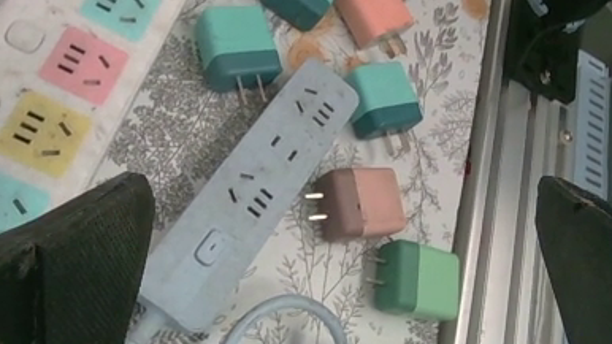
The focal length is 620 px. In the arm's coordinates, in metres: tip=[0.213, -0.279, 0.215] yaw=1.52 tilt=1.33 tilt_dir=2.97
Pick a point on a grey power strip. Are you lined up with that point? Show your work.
Grey power strip: at (195, 267)
Where the gripper would land if lowered straight down: (179, 289)
Offset right in the picture ≈ 0.006 m
Offset up in the picture ≈ 0.011 m
Picture right, in the arm's axes = (cos(yaw), sin(yaw)) = (cos(1.52), sin(1.52)) = (0.051, 0.999)
Picture up, in the arm's axes = (-sin(yaw), cos(yaw)) = (-0.999, 0.051)
Move = offset right × picture right + offset up × picture up = 0.006 × (0.051, 0.999) + 0.011 × (-0.999, 0.051) = (-0.011, 0.007) m
Target = tip + move = (0.213, -0.279) + (-0.011, 0.007) = (0.202, -0.272) m
Length of the move = √((-0.011)² + 0.007²) = 0.013 m
Lined up (within 0.02 m)? 0.013 < 0.02, so yes
